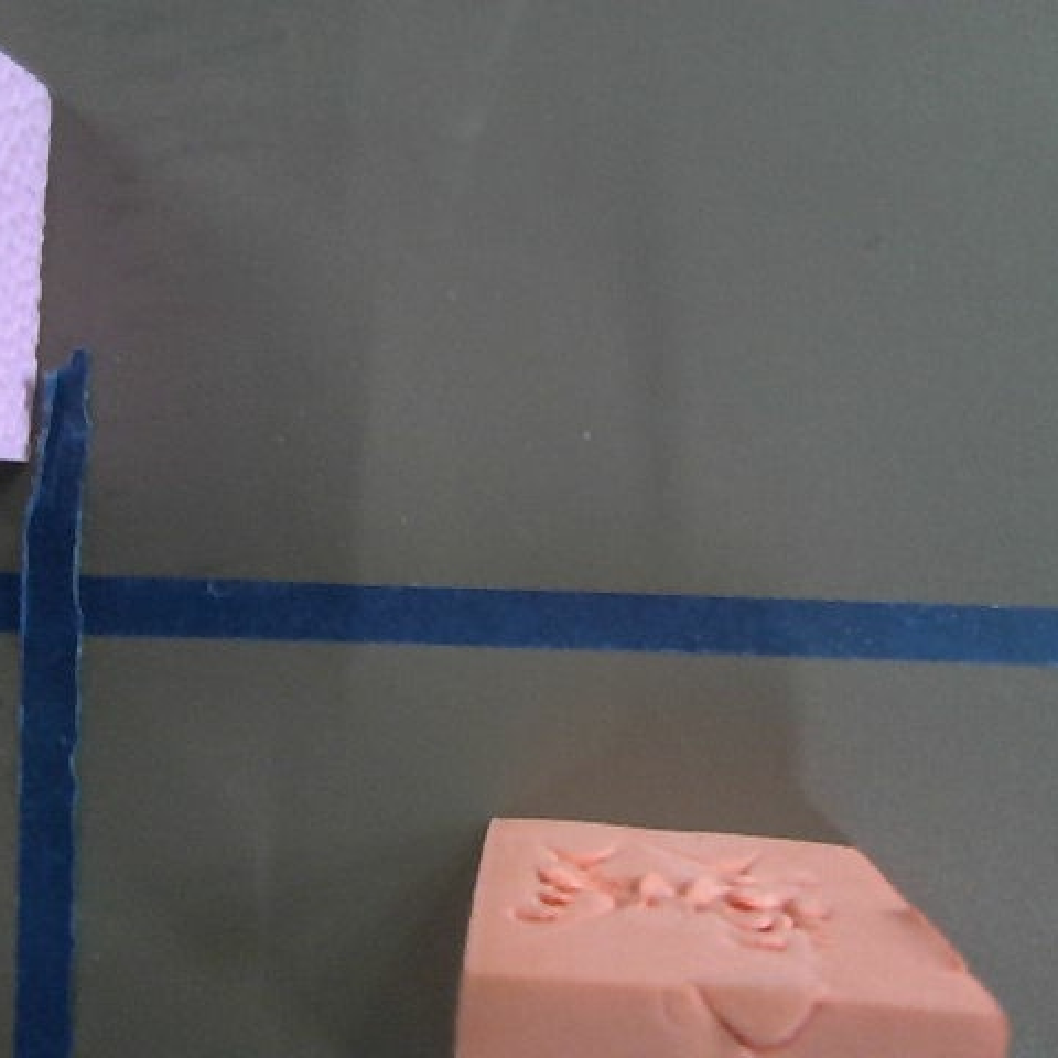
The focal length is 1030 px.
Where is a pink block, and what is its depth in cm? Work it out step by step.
Position in the image: (622, 942)
Edge pixels: (468, 938), (942, 938)
Span in pixels = 942 - 468 = 474 px
Real span ≈ 6.1 cm
Distance = focal length × real span / span in pixels = 1030 × 6.1 / 474 = 13.3 cm
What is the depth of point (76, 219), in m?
0.17
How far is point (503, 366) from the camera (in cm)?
16.8
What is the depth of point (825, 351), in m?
0.17
